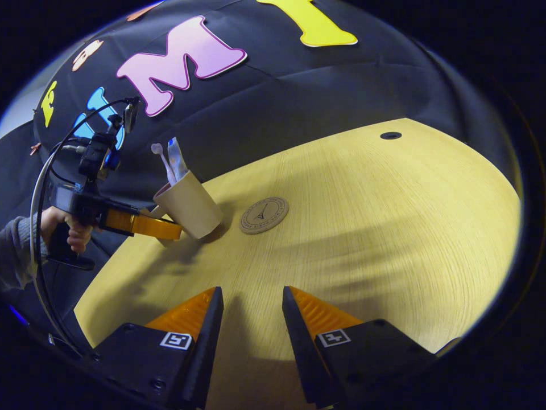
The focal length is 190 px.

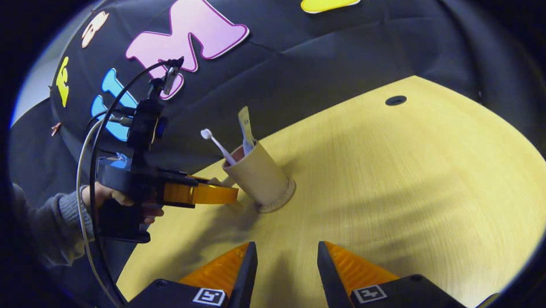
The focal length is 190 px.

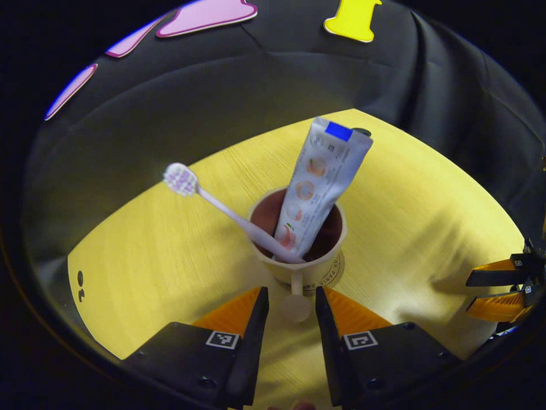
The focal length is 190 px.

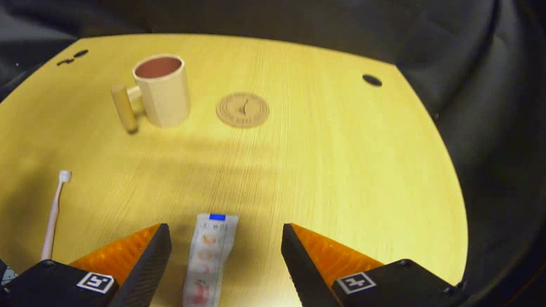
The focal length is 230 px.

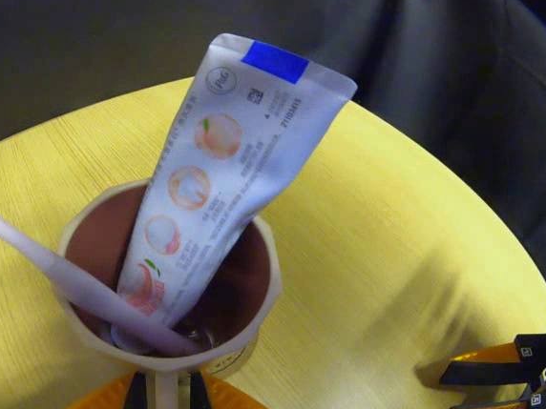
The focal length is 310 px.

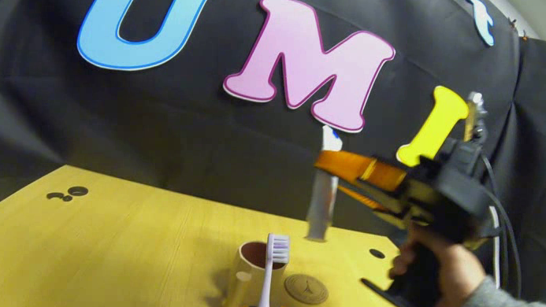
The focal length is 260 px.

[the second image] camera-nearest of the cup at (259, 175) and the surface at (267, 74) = the cup at (259, 175)
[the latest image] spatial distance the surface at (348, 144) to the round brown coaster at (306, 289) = 401 mm
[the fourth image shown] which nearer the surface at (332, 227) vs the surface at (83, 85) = the surface at (332, 227)
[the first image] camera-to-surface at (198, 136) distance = 499 mm
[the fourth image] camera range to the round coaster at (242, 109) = 386 mm
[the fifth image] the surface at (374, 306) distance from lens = 215 mm
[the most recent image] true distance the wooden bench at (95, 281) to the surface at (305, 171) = 539 mm
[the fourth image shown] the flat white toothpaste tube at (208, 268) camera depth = 205 mm
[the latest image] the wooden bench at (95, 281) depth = 259 mm
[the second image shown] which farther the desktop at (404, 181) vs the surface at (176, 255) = the surface at (176, 255)
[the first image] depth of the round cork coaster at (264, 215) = 307 mm
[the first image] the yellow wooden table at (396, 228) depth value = 167 mm
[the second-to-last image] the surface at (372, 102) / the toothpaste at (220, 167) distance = 751 mm
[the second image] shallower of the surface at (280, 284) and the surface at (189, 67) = the surface at (280, 284)
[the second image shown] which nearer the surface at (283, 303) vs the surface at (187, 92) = the surface at (283, 303)
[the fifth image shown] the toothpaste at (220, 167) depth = 95 mm
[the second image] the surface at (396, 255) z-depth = 125 mm
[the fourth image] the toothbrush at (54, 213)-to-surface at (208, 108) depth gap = 182 mm
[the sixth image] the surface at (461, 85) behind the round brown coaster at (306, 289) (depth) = 188 mm
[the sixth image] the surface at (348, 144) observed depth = 622 mm
